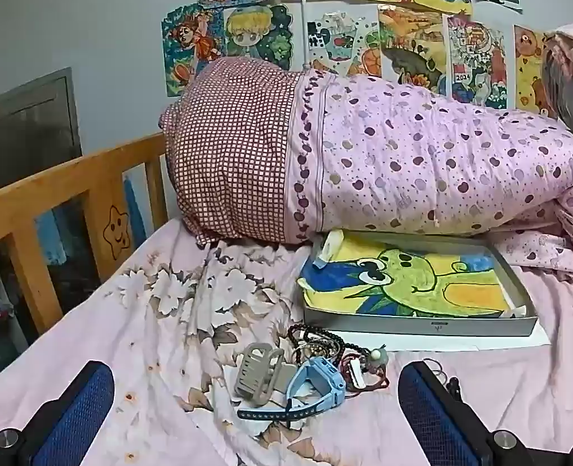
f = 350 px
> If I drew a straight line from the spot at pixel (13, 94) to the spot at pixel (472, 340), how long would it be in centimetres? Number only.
197.7
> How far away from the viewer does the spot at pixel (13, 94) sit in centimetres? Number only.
122.1
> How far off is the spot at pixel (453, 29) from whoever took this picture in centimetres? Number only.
104.3
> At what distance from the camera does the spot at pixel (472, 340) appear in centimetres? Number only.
40.5
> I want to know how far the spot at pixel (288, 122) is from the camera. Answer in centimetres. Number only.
62.0
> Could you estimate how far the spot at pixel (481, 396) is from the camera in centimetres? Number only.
31.2
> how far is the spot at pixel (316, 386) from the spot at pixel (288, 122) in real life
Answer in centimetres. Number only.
46.0
